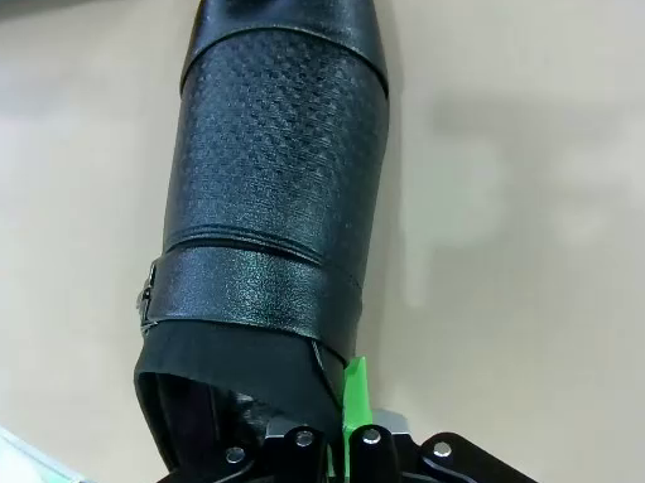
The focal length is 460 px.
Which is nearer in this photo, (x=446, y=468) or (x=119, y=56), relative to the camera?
(x=446, y=468)

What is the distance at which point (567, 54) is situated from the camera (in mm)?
162

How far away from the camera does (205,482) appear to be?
87 millimetres

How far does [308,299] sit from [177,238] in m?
0.043

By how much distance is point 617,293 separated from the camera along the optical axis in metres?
0.173

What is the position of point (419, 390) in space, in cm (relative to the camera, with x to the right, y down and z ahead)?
(4.6, 7.0, 20.6)

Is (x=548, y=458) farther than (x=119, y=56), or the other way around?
(x=119, y=56)

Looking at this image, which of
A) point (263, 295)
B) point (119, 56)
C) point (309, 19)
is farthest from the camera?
point (119, 56)

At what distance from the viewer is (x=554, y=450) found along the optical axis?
0.635 feet

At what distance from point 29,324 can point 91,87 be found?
0.170 meters

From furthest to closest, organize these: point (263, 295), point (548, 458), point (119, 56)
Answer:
point (119, 56)
point (548, 458)
point (263, 295)

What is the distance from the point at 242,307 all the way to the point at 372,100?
0.266 ft

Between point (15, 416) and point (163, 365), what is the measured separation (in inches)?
12.05

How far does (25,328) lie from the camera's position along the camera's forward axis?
0.275 meters

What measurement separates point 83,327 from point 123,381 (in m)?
0.042

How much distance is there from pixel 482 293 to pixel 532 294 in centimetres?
2.2

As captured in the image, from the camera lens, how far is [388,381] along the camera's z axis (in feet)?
0.687

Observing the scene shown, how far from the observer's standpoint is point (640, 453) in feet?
0.592

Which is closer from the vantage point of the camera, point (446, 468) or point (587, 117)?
point (446, 468)

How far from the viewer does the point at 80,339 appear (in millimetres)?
260

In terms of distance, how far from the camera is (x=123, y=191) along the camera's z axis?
22.9cm

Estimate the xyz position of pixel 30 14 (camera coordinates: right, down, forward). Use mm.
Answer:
(-189, -149, 229)

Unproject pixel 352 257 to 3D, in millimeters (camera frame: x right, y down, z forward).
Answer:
(9, 5, 138)
